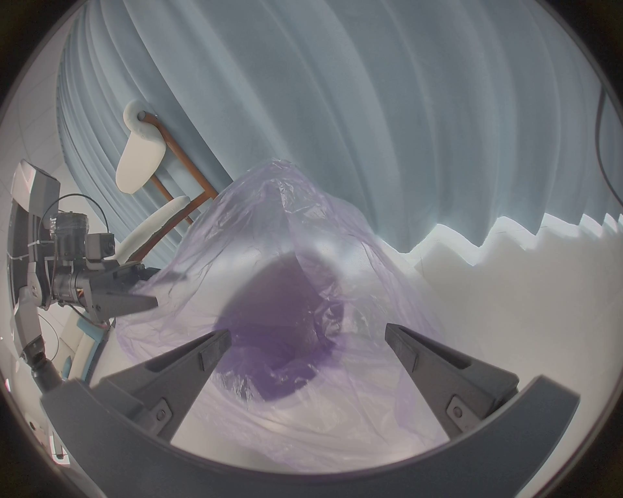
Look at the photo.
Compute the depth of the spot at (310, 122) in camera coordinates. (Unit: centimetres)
29.2 centimetres.
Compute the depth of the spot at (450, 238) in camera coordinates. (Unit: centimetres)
39.8 centimetres.
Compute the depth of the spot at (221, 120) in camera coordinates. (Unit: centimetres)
33.5 centimetres.
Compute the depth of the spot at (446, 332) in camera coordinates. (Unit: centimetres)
26.9 centimetres.
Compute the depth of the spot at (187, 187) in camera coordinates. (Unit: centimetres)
57.3 centimetres.
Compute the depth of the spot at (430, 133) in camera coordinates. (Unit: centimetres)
26.0 centimetres.
